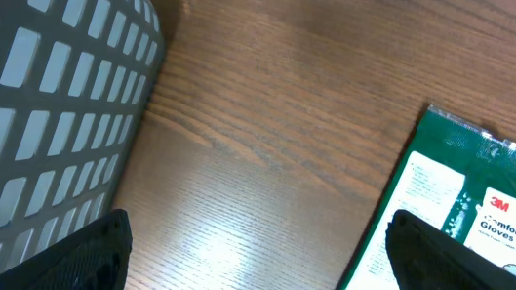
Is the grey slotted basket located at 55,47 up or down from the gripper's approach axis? In gripper coordinates, pointing straight at the grey slotted basket located at 55,47 requires the gripper to move up.
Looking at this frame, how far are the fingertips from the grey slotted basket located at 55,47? The distance separating the grey slotted basket located at 55,47 from the fingertips is 13.5 cm.
